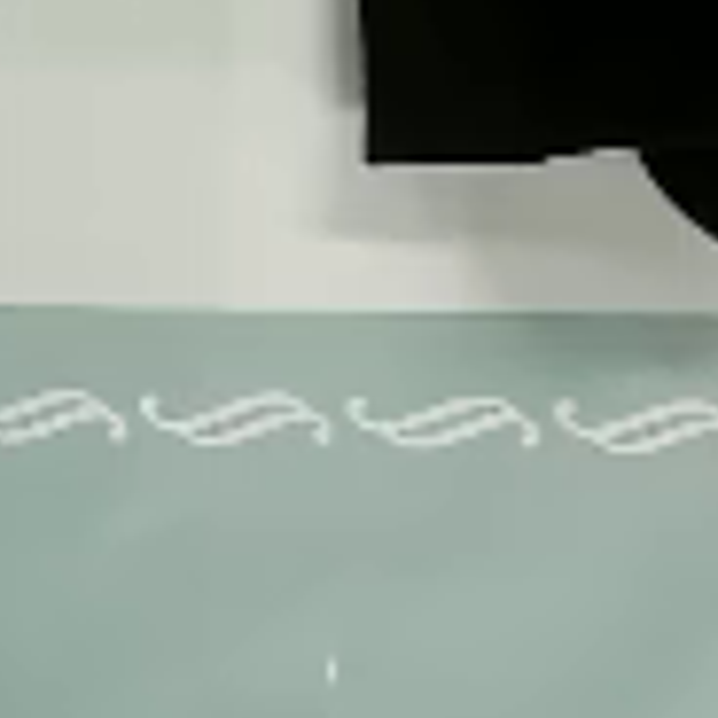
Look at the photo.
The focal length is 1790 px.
From the camera, how far is the surface at 222,175, in centimetres? Round it. Reply in plain English.
=> It's roughly 31 centimeters from the lens.
Depth reading at the surface at 144,113, in centimetres? Round it. Reply in plain English.
=> That's 31 centimeters.
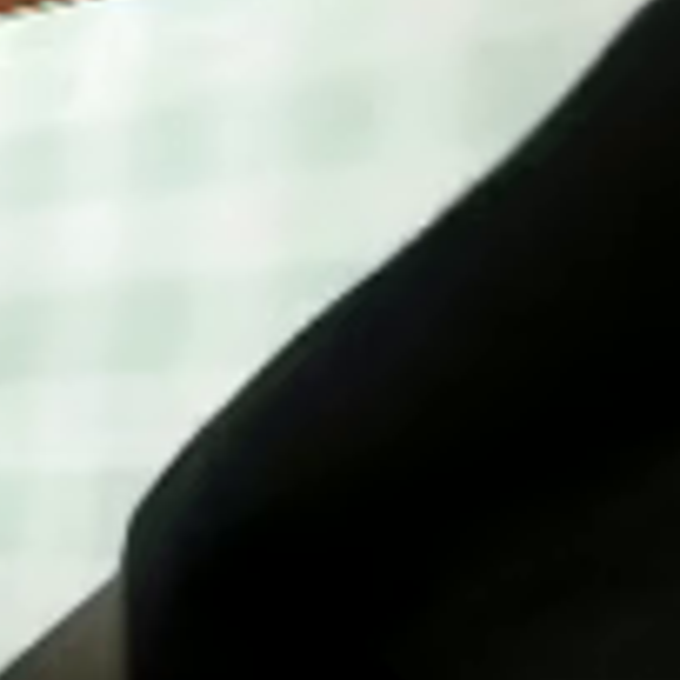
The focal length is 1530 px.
From the camera, how far is the surface at 63,163, in centimetres? Round it. Reply in plain English.
=> It's roughly 68 centimeters from the lens.
Depth reading at the surface at 196,403, in centimetres? Round it. Reply in plain English.
=> That's 62 centimeters.
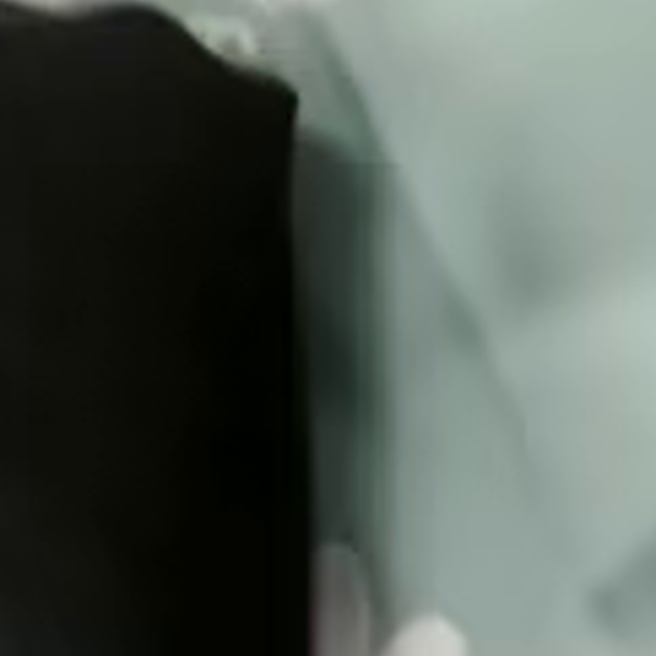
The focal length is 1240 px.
From the camera, how far is the surface at 279,181, in centimetres? Round it. Reply in plain English.
=> It's roughly 18 centimeters from the lens.
Depth reading at the surface at 393,214, in centimetres? Round it. Reply in plain English.
=> That's 17 centimeters.
